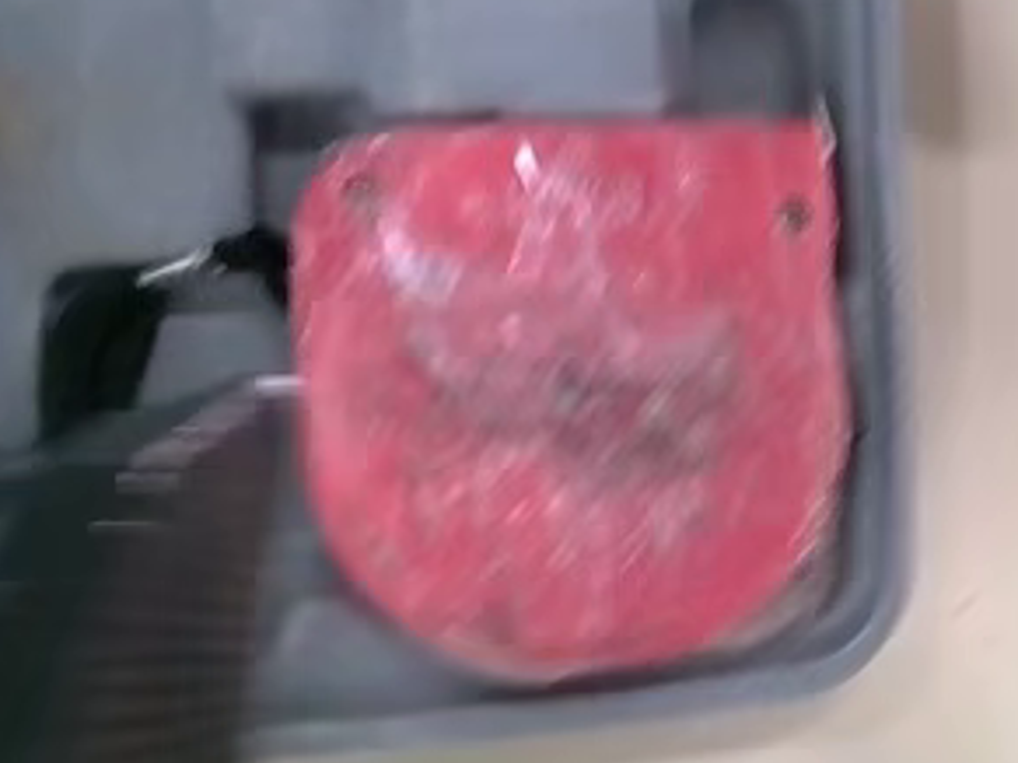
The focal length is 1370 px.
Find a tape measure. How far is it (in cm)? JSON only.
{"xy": [564, 386], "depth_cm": 14.1}
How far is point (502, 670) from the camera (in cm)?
14.3
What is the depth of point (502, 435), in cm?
14.0
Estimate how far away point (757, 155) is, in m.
0.147
